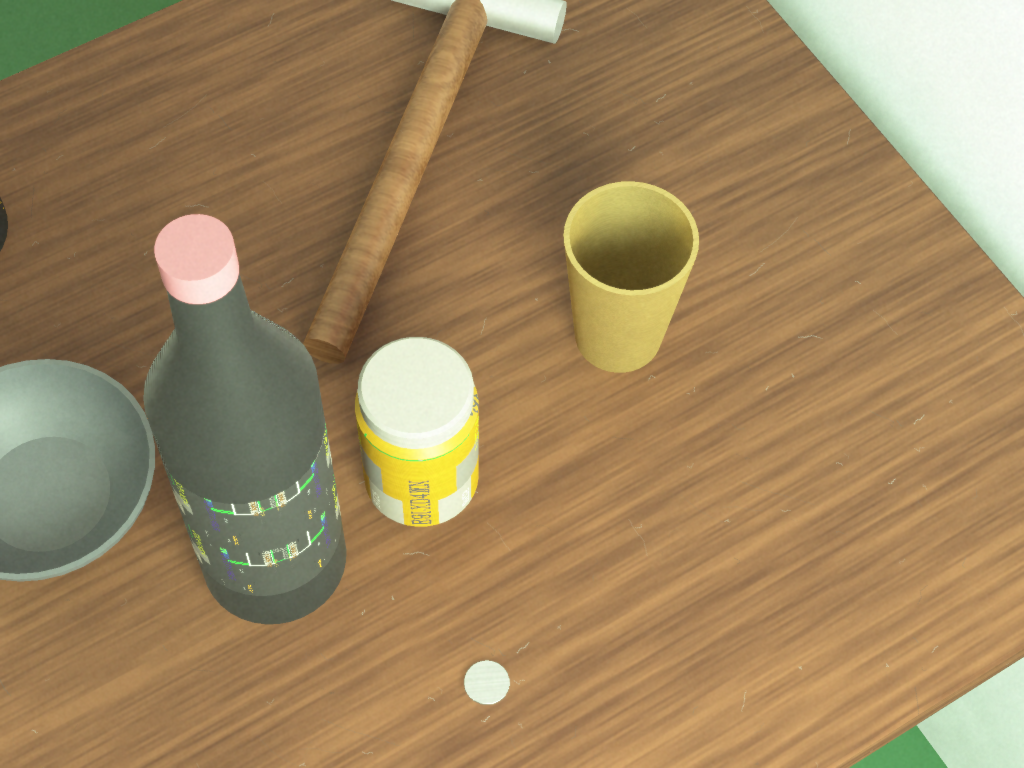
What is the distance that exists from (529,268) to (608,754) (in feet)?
0.95

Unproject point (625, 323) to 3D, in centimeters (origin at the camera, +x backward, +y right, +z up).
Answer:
(-93.6, 6.0, 3.2)

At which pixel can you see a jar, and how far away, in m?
(418, 431), 0.859 m

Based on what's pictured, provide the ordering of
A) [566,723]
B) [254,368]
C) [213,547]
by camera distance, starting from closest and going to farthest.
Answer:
1. [254,368]
2. [213,547]
3. [566,723]

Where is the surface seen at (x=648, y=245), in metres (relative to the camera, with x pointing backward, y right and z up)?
(-0.971, 0.074, 0.075)

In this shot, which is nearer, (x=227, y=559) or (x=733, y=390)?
(x=227, y=559)

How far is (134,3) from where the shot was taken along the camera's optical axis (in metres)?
1.94

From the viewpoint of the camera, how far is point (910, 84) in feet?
3.59

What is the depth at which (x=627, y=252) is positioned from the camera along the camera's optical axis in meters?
0.98

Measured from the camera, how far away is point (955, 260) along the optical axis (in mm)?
1037

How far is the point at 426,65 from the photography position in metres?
1.07

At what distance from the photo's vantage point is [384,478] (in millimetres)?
904

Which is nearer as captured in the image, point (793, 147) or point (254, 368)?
point (254, 368)

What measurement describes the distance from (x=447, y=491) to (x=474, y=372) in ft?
0.34

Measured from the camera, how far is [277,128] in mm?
1074

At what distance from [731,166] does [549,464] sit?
227 millimetres

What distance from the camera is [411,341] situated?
88.2 centimetres

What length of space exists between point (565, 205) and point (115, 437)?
29.3 cm

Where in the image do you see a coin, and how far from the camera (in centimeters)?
[486,682], 90.9 centimeters
